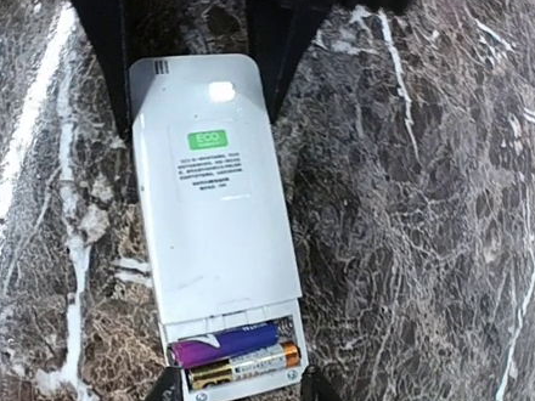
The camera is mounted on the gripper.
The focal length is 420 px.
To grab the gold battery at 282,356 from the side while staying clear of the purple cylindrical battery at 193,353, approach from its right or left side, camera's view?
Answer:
right
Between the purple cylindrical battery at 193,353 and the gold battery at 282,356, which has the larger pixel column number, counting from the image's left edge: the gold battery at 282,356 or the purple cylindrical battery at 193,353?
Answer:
the gold battery
